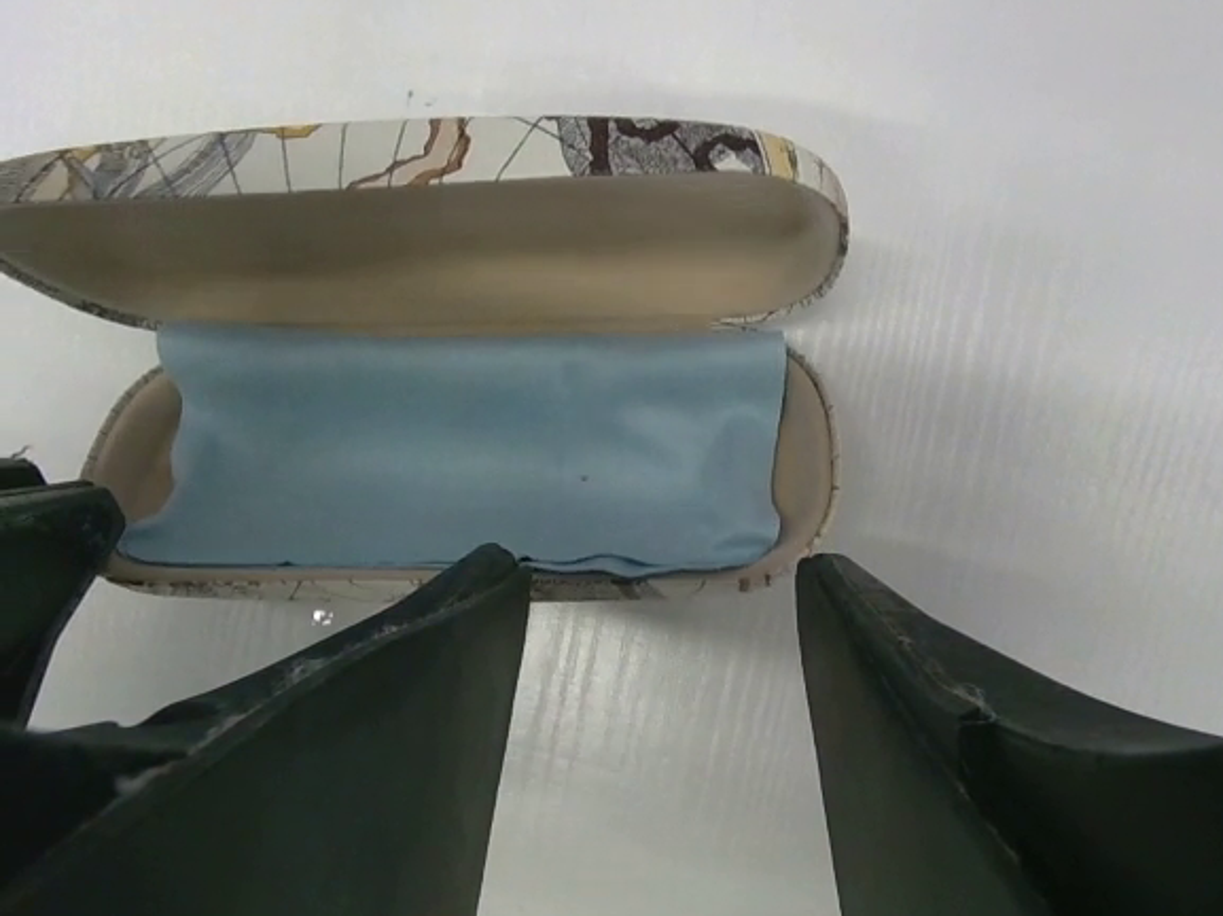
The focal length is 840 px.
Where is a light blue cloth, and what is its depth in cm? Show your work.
Location: (590, 452)
Edge pixels: (174, 447), (771, 455)
Span in pixels = sqrt((771 - 174)**2 + (455 - 447)**2) = 597 px
Physical span ~ 12.4 cm
Depth = focal length * physical span / span in pixels = 840 * 12.4 / 597 = 17.4 cm
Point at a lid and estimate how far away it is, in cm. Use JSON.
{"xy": [469, 234], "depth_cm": 14.6}
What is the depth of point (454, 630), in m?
0.10
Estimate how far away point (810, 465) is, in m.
0.17
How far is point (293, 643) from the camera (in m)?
0.21
